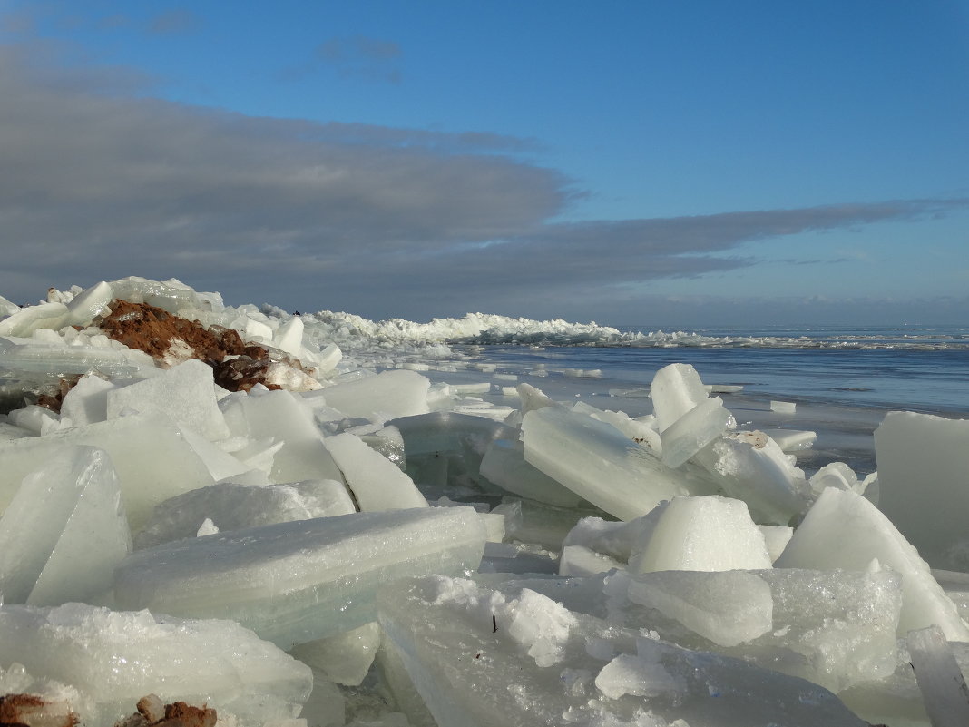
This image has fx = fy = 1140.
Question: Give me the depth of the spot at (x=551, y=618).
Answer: 7.6 feet

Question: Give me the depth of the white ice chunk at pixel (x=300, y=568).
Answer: 8.3 feet

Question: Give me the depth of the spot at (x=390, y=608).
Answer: 7.9 feet

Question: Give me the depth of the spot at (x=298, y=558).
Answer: 8.4 feet

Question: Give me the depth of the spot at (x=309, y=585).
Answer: 8.3 feet

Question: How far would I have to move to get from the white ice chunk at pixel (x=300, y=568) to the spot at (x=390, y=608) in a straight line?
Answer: 0.8 feet

